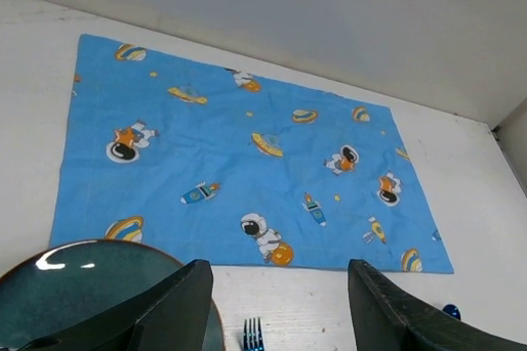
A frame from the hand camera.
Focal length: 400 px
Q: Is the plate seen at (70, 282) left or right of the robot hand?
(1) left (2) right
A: 1
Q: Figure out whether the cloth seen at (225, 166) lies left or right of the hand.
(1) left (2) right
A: 1
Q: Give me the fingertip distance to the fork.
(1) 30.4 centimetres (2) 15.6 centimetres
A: 1
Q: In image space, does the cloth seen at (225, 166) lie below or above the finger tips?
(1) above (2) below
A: 1
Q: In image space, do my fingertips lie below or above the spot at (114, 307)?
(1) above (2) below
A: 1
